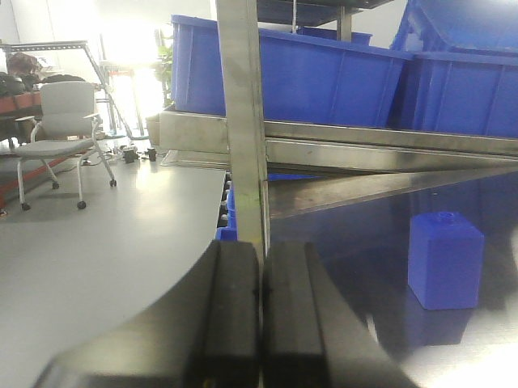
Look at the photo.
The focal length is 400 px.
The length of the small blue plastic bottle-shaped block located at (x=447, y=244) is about 8.0 cm.
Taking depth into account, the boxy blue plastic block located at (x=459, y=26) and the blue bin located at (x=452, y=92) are 37.5 cm apart.
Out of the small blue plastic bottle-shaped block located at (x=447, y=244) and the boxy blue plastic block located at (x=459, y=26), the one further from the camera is the boxy blue plastic block.
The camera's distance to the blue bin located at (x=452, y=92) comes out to 75.3 cm.
